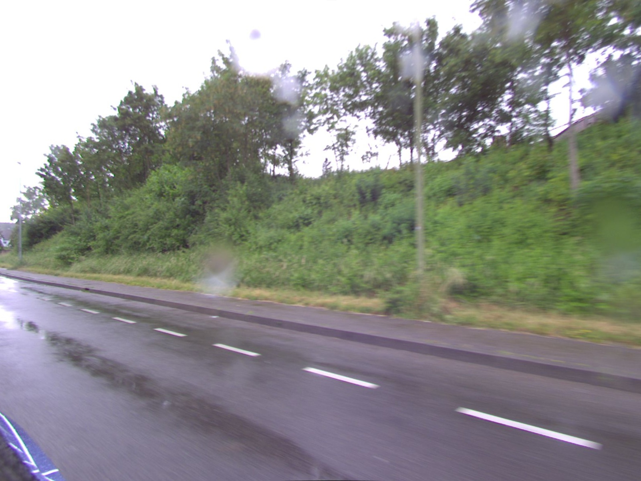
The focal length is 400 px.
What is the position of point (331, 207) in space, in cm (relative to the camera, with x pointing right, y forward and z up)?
(44, 1506, 123)

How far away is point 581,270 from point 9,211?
63.0 metres

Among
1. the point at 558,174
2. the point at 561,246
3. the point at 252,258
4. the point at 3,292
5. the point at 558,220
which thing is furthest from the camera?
the point at 3,292

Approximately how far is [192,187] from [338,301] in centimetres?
1032

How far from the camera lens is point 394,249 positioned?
33.6ft

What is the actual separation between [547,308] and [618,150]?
262 inches

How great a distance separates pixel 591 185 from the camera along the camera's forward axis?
837 cm

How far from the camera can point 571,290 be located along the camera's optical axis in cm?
664

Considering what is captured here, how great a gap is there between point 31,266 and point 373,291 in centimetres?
3204

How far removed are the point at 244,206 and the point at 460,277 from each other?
11481 millimetres

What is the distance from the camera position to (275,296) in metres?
10.6

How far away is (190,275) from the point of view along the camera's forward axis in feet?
47.3

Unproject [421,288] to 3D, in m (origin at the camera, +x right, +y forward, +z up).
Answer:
(2.07, 8.09, -0.96)

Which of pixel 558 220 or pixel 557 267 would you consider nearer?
pixel 557 267

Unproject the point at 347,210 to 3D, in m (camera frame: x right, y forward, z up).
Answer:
(0.98, 14.52, 1.08)

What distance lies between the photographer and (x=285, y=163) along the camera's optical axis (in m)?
25.2

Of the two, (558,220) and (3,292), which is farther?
(3,292)

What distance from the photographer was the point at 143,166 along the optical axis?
3270 cm

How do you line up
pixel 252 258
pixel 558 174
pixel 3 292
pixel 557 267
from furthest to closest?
pixel 3 292
pixel 252 258
pixel 558 174
pixel 557 267

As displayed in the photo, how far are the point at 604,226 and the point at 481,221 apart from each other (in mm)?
2385

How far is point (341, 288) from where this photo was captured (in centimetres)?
980

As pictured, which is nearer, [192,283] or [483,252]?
[483,252]

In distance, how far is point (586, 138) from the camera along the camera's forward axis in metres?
12.4
